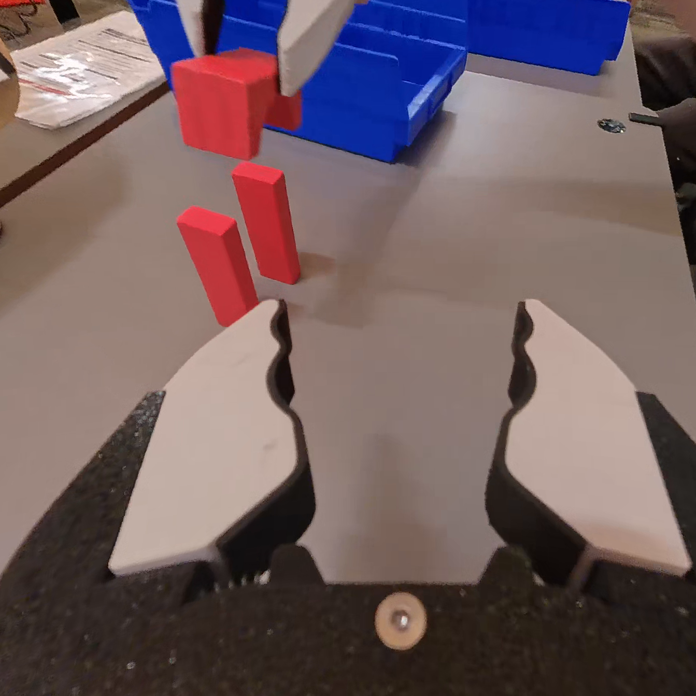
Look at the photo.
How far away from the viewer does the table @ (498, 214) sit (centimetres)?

37.8

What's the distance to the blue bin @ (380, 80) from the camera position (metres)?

0.357

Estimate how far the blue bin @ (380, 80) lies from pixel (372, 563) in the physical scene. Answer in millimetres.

372

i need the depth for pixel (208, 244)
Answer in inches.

9.6

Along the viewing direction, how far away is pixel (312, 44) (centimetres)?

17.0

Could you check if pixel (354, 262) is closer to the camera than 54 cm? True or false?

true

